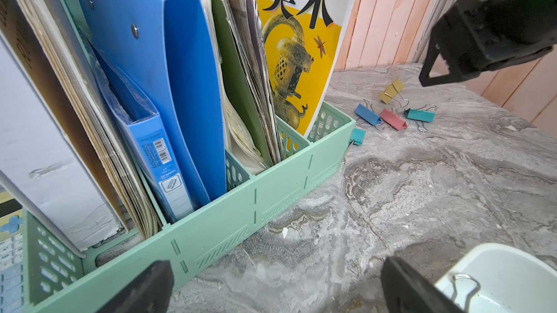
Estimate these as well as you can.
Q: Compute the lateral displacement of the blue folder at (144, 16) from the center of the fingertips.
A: Left by 0.071 m.
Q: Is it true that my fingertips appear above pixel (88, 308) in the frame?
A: Yes.
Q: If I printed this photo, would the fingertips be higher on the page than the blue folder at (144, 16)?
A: No.
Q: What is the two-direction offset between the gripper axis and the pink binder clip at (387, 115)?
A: Right by 0.222 m, down by 0.072 m.
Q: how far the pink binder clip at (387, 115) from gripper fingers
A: ~0.427 m.
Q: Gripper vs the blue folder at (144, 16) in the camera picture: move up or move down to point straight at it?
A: Up.
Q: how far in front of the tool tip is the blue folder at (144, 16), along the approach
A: ~0.073 m.
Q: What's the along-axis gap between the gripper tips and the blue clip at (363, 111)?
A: ~0.365 m.
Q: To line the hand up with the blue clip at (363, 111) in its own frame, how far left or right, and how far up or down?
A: Right by 0.175 m, down by 0.067 m.
